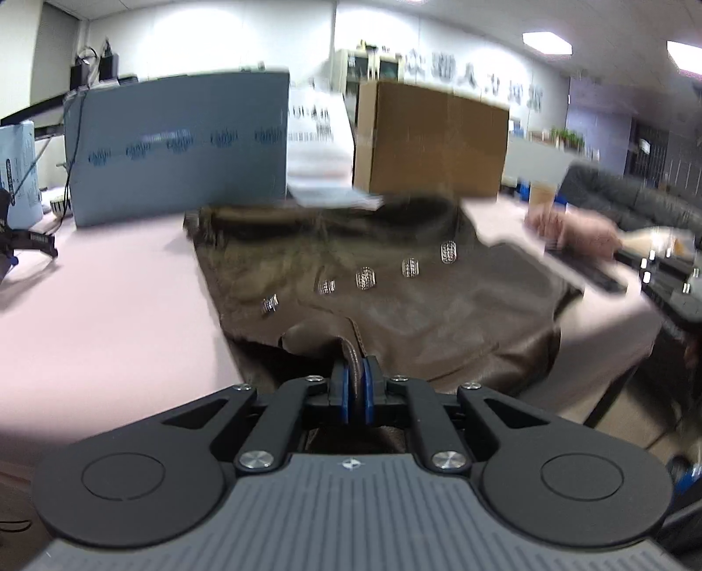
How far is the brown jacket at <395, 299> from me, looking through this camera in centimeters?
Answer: Roughly 31.1cm
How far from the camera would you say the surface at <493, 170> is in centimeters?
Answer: Roughly 80.8cm
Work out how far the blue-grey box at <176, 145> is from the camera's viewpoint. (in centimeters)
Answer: Roughly 50.9cm
